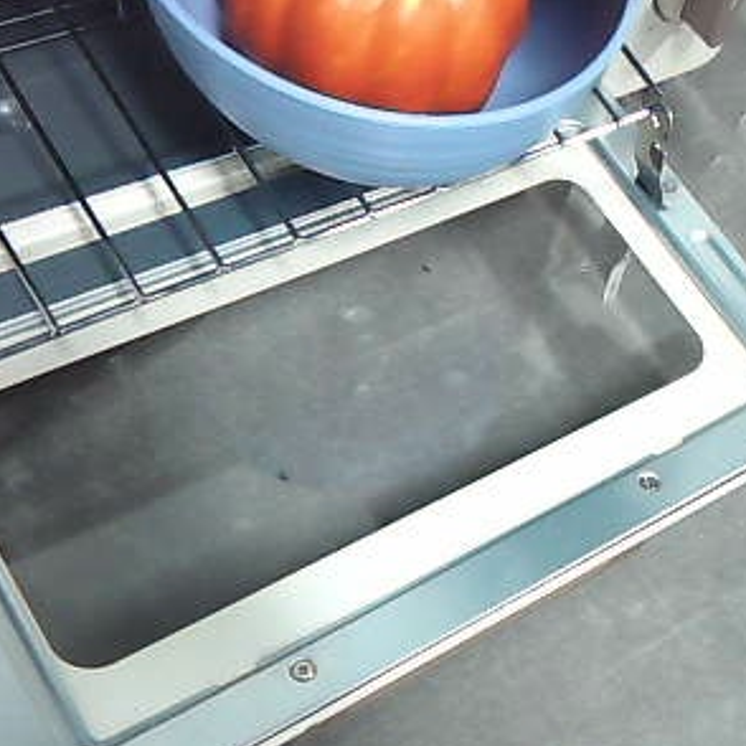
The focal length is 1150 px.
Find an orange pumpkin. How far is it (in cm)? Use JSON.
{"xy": [386, 8], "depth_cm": 28.3}
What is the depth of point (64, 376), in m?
0.38
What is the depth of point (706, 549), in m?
0.40
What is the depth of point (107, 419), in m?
0.37
